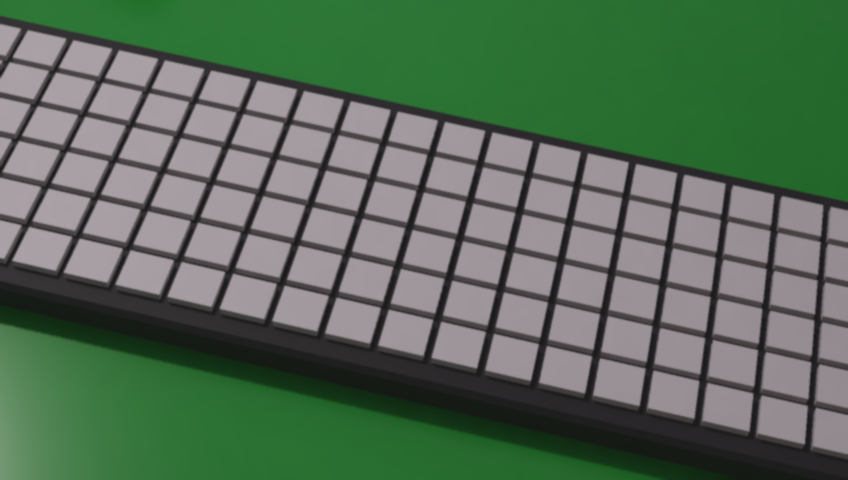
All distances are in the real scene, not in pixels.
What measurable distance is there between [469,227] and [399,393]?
7.2 centimetres

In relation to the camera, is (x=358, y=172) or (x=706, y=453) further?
(x=358, y=172)

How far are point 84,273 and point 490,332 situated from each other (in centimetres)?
14.5

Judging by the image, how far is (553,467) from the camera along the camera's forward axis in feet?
1.769

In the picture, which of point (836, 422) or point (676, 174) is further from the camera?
point (676, 174)

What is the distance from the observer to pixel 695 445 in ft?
1.748

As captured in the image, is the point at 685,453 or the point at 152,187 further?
the point at 152,187

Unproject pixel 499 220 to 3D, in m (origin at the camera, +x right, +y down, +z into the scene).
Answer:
(0.028, -0.007, 0.584)

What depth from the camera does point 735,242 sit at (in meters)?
0.587

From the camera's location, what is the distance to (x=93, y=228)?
0.566 m

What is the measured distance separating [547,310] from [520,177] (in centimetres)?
6.1

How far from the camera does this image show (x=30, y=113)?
0.603 metres

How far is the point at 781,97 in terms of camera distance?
2.178 feet

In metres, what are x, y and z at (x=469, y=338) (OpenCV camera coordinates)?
(0.016, 0.034, 0.549)

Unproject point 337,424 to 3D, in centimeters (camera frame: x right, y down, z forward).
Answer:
(-3.0, 6.4, 54.3)

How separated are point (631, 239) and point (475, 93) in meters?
0.106

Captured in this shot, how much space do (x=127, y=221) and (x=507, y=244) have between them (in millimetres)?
139

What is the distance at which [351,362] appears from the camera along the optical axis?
542mm

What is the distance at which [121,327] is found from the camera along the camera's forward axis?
553mm

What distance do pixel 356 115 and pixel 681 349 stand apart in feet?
0.516

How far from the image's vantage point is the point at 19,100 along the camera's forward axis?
1.988 ft
